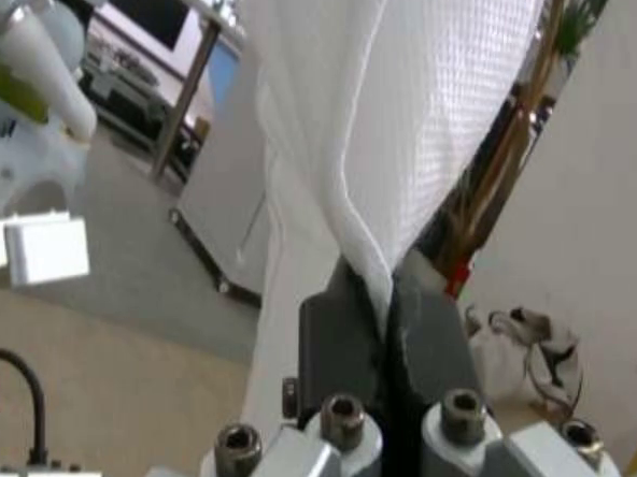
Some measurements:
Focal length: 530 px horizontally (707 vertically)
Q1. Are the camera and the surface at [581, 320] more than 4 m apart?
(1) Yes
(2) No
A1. 2

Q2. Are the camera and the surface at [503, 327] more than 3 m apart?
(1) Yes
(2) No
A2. 2

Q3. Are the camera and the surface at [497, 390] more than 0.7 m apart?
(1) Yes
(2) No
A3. 1

